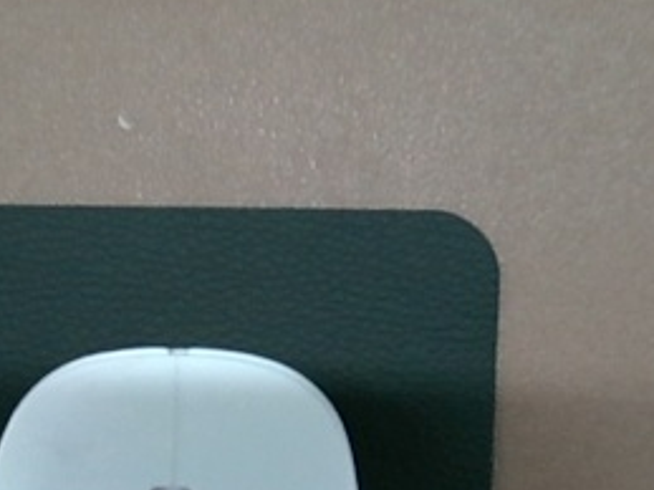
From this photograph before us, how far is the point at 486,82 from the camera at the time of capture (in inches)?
6.47

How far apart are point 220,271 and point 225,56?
0.04m

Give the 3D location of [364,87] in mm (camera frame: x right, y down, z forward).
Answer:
(6, -25, 163)

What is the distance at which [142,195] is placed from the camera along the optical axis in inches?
6.30

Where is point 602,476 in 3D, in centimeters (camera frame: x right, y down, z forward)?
(4.5, 3.8, 16.2)

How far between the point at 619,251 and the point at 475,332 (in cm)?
2.7

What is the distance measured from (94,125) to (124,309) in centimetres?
3.0

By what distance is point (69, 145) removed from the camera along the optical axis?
16.0cm

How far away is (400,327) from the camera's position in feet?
0.53

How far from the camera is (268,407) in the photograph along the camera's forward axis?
0.490ft

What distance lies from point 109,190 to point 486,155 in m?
0.06

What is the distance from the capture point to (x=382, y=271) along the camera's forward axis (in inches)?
6.32

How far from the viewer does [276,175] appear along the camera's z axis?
0.16 m

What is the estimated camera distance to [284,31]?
0.16 metres

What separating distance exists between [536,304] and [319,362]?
3.7 cm

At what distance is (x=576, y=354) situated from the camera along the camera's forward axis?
0.16 metres

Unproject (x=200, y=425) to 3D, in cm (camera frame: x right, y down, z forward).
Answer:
(-1.9, 2.8, 14.7)
